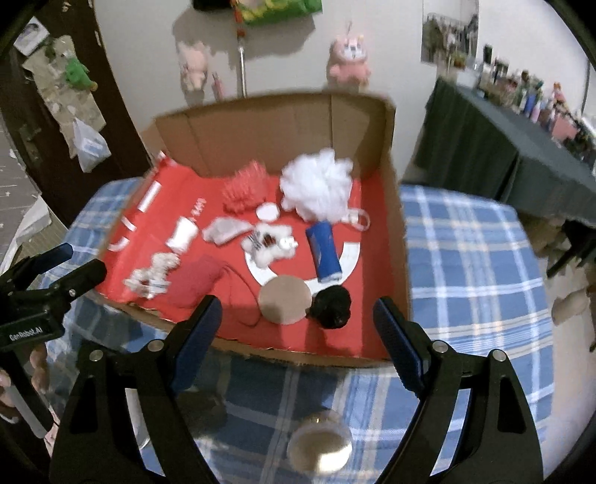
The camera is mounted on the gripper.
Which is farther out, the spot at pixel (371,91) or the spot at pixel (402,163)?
The spot at pixel (402,163).
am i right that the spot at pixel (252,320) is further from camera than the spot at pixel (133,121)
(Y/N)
N.
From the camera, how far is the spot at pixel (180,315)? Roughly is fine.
23 cm.
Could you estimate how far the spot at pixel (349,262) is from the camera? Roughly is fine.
25 cm.
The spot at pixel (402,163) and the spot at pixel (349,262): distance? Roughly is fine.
118 cm.
